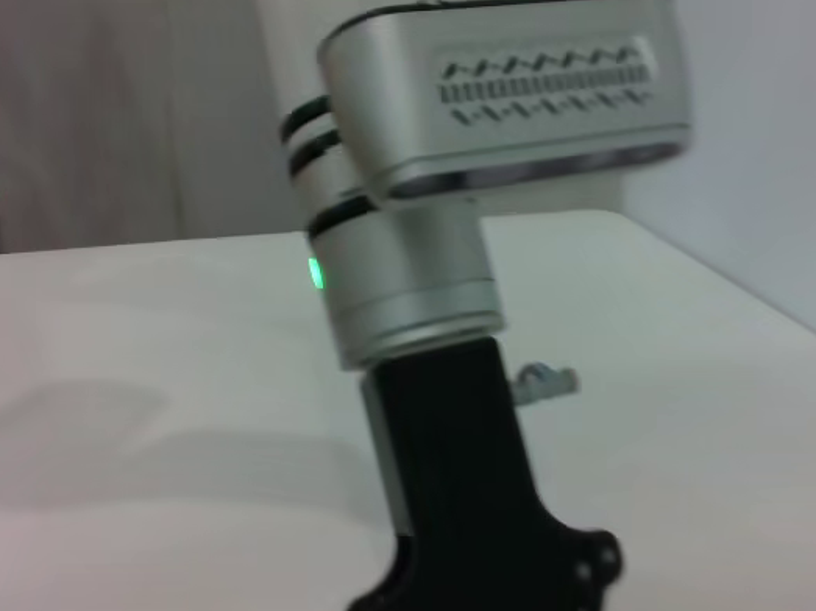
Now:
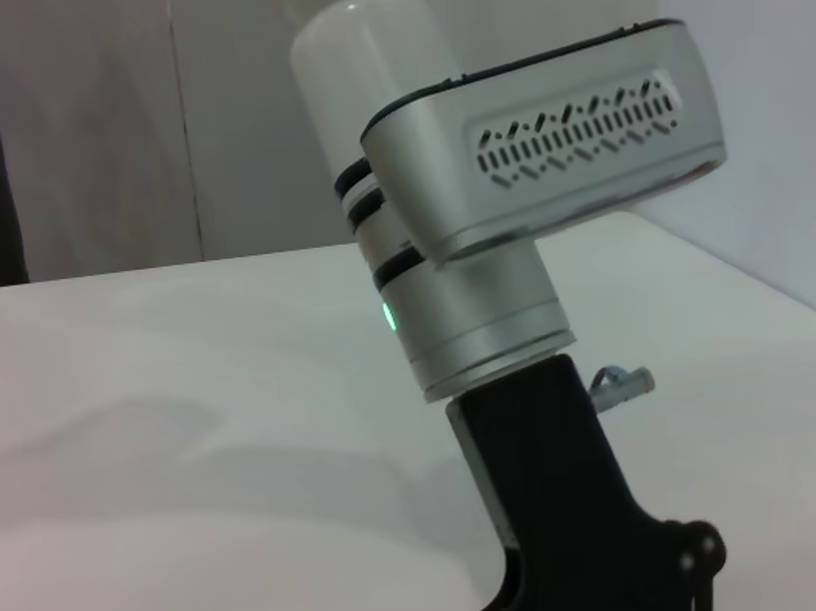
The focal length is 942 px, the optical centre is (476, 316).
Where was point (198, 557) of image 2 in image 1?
[145, 551]
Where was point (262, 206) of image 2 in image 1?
[246, 189]
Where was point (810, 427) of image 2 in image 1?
[788, 441]
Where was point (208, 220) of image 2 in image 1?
[189, 201]
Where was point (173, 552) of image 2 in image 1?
[119, 545]
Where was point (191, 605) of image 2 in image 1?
[133, 602]
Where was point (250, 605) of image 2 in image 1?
[196, 604]
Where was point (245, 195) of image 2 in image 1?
[228, 177]
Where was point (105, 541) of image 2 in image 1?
[48, 530]
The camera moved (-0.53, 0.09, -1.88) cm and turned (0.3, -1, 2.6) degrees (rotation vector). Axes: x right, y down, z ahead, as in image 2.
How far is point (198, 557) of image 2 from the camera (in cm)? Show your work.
Match in image 1: (145, 551)
Lens distortion: small
Without the rotation = (145, 551) rotated by (-0.3, 1, -2.6) degrees = (174, 569)
Parallax in x = 174 - 198 = -24 px
Pixels from centre = 174 - 476 = -302 px
Depth = (focal length * move right - pixels from centre * move ahead) / parallax = (942 * (-0.53) - (-302) * (-1.88)) / (-24) = (-499.26 - 567.76) / (-24) = -1067.02 / (-24) = 44.5 cm
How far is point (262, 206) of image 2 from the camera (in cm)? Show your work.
Match in image 1: (246, 189)
Lens distortion: small
Without the rotation = (246, 189) rotated by (-0.3, 1, -2.6) degrees = (258, 205)
Parallax in x = 258 - 262 = -4 px, too small to triangulate
Depth by eye ≈ 205.7 cm
